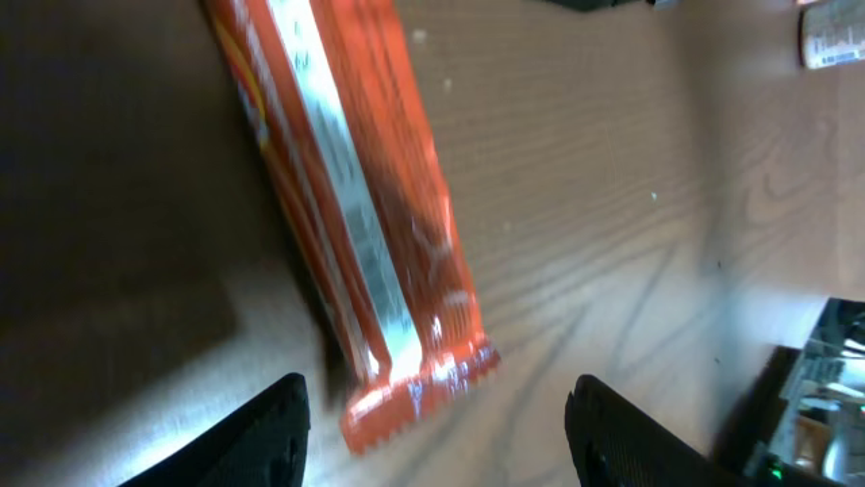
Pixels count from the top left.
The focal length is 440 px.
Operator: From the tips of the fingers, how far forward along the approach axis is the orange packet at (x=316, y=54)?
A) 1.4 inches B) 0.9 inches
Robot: A) 1.4 inches
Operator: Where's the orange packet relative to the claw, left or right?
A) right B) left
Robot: B) left
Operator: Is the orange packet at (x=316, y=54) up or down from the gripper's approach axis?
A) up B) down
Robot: A) up
